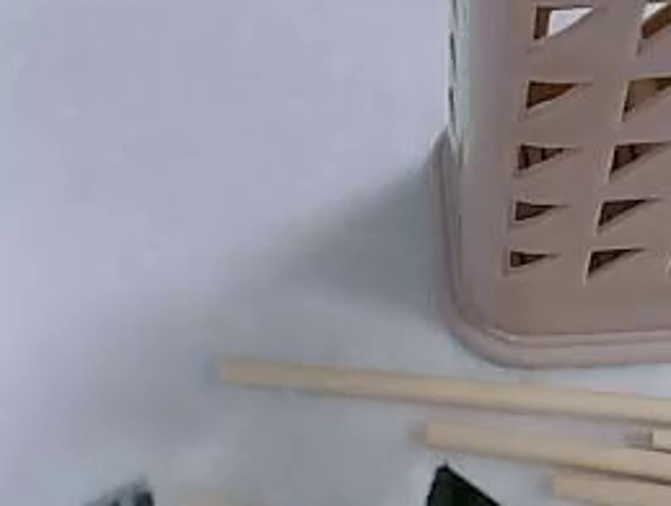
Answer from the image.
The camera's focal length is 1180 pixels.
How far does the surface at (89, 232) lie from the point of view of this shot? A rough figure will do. About 10 inches
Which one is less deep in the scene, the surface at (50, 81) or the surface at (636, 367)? The surface at (636, 367)
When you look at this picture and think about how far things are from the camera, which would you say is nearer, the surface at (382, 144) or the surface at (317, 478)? The surface at (317, 478)
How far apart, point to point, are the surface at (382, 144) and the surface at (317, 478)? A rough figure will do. About 3 inches
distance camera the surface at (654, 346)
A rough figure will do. About 9 inches
